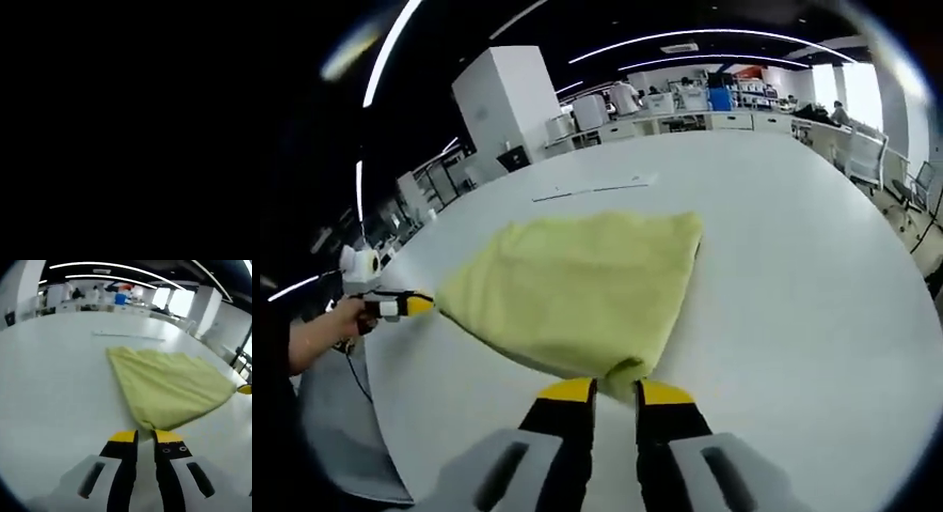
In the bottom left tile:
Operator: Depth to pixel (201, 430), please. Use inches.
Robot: Around 5.3 inches
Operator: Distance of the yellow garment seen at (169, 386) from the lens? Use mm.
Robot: Around 189 millimetres
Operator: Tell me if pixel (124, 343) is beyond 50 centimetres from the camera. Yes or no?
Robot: No
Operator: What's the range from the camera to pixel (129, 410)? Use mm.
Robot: Around 150 millimetres
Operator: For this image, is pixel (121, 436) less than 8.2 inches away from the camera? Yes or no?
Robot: Yes
